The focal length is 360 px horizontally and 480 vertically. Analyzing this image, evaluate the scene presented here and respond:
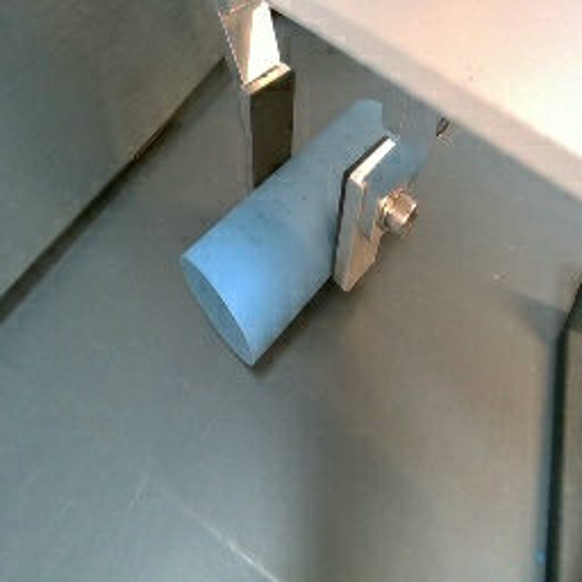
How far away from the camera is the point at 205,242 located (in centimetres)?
13.6

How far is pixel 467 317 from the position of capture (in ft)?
0.462

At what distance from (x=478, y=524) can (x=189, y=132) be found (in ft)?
0.642

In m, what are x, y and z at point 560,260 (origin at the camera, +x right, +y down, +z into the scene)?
(0.118, -0.011, 0.151)

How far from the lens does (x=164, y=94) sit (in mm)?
202

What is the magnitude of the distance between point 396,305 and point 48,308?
0.488 ft

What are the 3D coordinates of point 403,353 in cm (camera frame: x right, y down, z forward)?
(4.5, 1.7, 13.5)

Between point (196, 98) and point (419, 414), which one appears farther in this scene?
point (196, 98)

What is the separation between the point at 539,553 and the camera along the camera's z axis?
4.05 inches

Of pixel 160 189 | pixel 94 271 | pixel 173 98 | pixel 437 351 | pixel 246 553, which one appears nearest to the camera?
pixel 246 553

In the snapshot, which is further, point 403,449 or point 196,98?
point 196,98

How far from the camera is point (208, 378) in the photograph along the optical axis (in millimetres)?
135

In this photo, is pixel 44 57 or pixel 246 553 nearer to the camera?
pixel 246 553

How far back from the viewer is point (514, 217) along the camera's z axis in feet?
0.539

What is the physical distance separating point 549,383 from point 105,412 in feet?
0.528

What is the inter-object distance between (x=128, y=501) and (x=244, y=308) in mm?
61

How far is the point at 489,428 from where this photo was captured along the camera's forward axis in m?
0.120

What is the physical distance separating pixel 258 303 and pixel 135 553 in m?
0.071

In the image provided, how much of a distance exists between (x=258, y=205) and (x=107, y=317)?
73 millimetres

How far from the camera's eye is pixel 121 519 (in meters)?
0.113

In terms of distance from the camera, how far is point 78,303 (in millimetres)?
154

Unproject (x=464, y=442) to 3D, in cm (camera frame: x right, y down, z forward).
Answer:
(6.1, 3.7, 11.8)

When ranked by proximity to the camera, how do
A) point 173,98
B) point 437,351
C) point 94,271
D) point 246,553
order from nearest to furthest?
point 246,553
point 437,351
point 94,271
point 173,98
